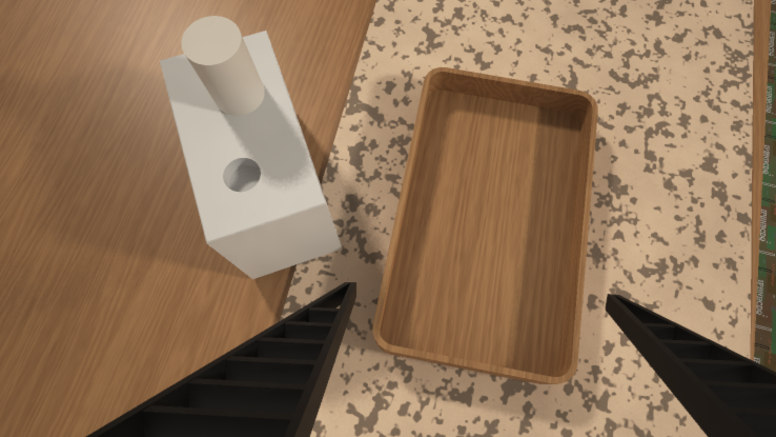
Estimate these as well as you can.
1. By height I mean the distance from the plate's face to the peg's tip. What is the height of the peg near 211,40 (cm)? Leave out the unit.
3.6
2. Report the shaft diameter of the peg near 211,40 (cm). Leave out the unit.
2.3
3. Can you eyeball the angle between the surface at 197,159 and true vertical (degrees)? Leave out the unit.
90
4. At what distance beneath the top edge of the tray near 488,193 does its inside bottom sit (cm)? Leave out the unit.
1.8
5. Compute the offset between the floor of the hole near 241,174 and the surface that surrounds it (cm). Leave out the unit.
0.8
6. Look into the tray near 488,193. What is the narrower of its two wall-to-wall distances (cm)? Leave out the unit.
9.5
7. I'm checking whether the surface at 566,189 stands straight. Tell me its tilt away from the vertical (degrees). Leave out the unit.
90
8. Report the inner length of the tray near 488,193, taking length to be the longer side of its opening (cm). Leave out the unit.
16.0
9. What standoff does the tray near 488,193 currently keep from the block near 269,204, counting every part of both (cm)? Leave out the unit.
2.7
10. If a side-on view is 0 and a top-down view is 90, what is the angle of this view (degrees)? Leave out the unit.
70
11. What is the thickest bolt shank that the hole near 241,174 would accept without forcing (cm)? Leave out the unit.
1.6
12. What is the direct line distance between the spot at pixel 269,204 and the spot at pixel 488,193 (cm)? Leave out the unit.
13.0
